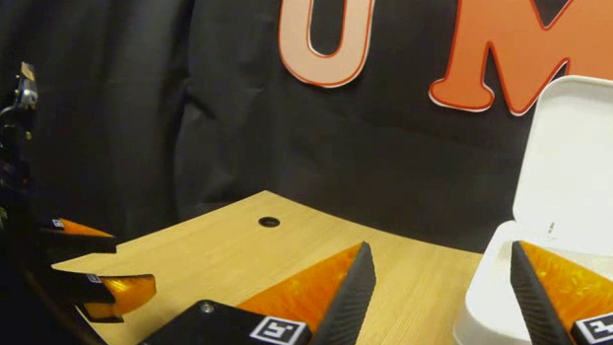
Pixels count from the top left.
What's the distance from my viewpoint to the open bin at <494, 321>?
Answer: around 0.163 meters
Given point <514, 69> and point <217, 17>, return the one closer to the camera.
Answer: point <514, 69>
how far away is point <555, 71> from the camera in this shot
Answer: around 0.334 meters
Need to know the nearer one: point <425, 317> or point <470, 259>.
Answer: point <425, 317>
Estimate how far from the lens point <513, 164> is.
Answer: around 0.456 meters
